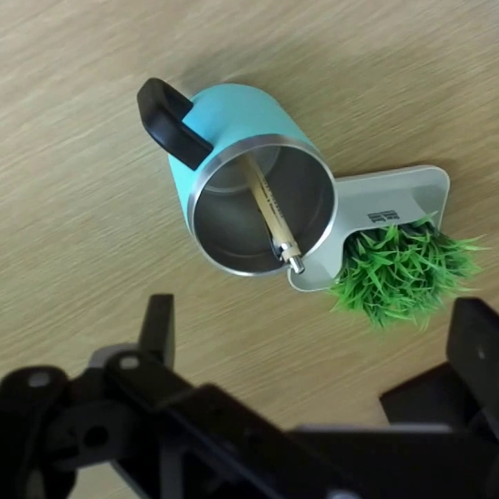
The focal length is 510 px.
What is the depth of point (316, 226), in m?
0.308
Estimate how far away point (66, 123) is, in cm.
35.0
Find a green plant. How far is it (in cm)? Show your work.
Pixel: (406, 269)
Edges: (379, 327), (428, 219)
Apparent span = sqrt((428 - 379)**2 + (327 - 219)**2) = 119 px
True span ~ 9.1 cm
Distance = focal length * true span / apparent span = 510 * 9.1 / 119 = 39.0 cm
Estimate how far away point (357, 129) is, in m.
0.393
